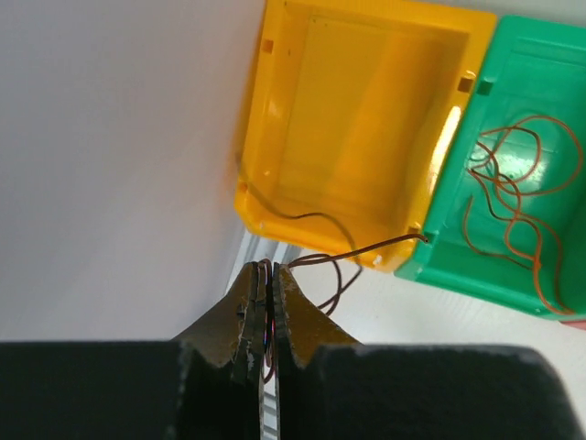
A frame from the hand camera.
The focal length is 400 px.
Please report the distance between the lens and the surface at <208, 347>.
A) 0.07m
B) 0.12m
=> A
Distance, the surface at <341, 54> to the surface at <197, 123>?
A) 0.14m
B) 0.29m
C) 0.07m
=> A
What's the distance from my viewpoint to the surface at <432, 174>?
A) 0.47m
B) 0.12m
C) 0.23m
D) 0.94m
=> C
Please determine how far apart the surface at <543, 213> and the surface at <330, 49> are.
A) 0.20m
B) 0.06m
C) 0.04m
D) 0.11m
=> A
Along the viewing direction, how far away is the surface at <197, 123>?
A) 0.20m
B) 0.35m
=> A
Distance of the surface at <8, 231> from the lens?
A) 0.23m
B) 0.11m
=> B
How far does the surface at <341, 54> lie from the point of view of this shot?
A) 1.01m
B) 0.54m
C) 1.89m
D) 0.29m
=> D
